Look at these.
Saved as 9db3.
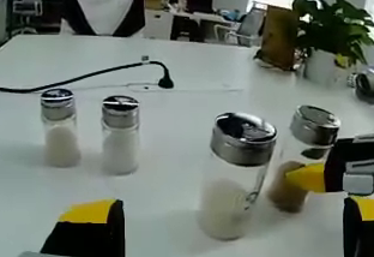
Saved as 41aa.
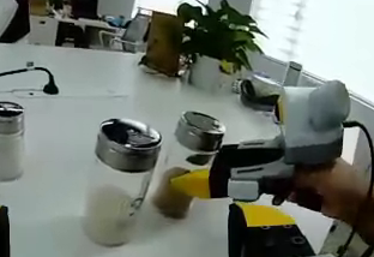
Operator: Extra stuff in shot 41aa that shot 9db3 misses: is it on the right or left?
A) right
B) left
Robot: A)
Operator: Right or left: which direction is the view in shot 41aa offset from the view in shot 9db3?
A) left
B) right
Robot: B)
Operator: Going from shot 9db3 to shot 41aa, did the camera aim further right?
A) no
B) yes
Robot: B)
